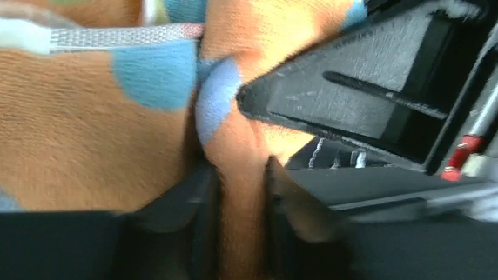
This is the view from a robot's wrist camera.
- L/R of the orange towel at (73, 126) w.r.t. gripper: left
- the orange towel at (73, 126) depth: 10.2 cm
